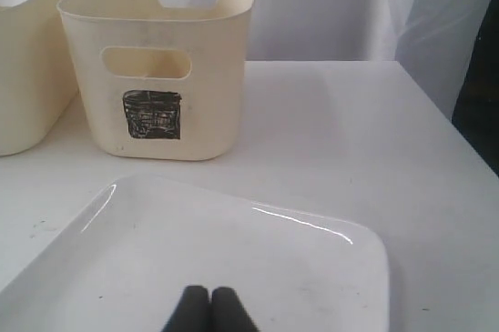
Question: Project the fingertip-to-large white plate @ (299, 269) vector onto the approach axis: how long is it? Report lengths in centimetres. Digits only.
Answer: 20.1

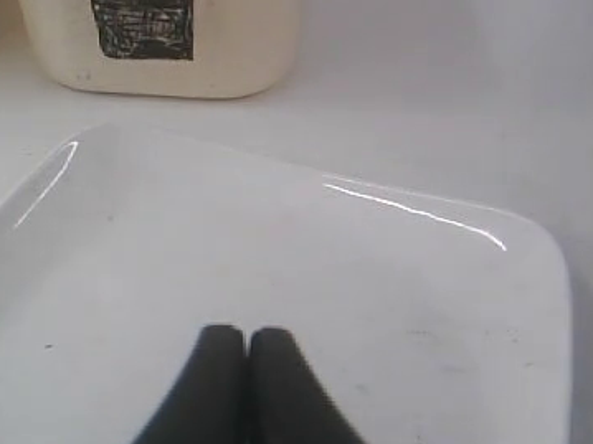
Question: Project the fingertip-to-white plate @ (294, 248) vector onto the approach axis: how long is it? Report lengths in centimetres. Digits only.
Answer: 23.2

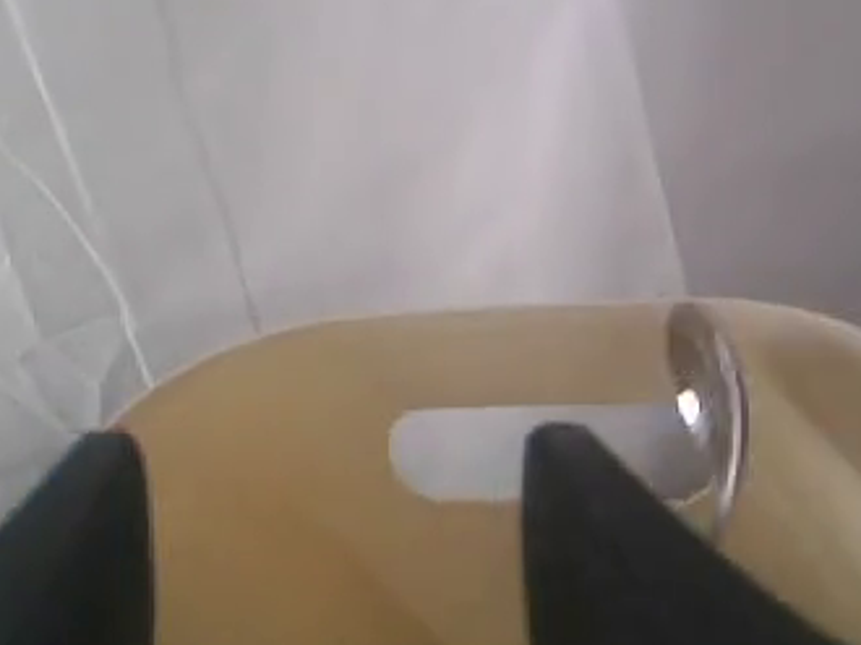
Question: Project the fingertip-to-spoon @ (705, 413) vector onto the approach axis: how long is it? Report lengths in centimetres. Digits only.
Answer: 13.0

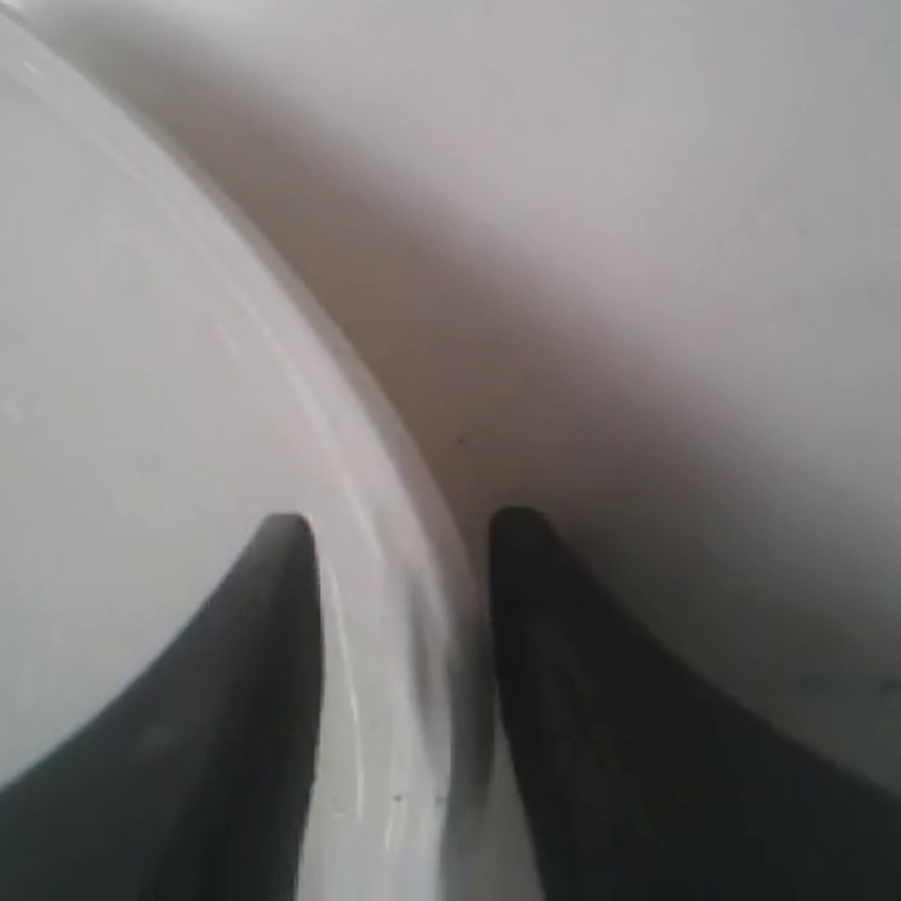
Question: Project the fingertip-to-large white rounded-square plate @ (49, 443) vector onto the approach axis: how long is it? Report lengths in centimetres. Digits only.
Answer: 7.8

